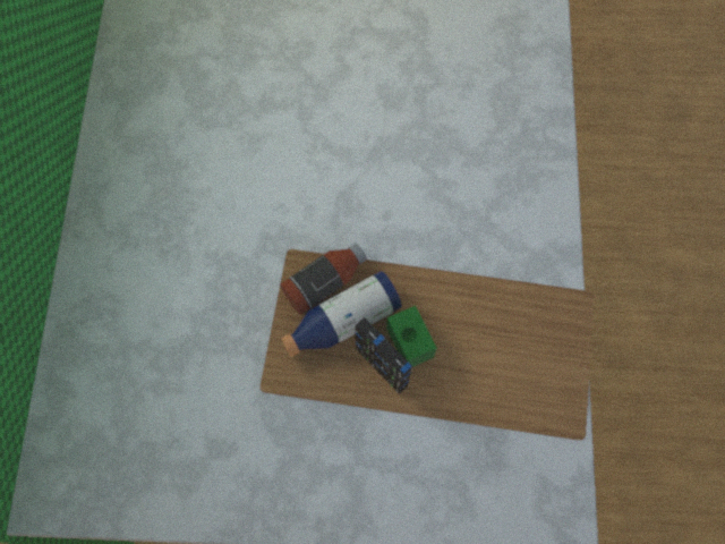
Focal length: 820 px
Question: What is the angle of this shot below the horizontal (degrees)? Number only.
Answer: 70

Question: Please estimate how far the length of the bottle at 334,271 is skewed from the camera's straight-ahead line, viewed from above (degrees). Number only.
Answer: 54

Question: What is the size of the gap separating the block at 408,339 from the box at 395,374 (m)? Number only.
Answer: 0.015

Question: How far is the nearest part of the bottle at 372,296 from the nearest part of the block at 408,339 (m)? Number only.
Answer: 0.009

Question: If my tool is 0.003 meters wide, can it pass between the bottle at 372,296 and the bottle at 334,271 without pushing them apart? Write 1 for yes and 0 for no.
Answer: 1

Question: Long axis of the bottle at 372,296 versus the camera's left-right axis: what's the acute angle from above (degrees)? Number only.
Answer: 30

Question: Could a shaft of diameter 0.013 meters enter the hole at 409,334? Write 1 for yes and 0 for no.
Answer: 1

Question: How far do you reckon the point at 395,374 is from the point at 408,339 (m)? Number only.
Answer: 0.078

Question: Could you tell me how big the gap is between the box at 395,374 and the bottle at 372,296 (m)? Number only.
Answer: 0.011

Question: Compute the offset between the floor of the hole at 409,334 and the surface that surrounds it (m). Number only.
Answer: 0.010

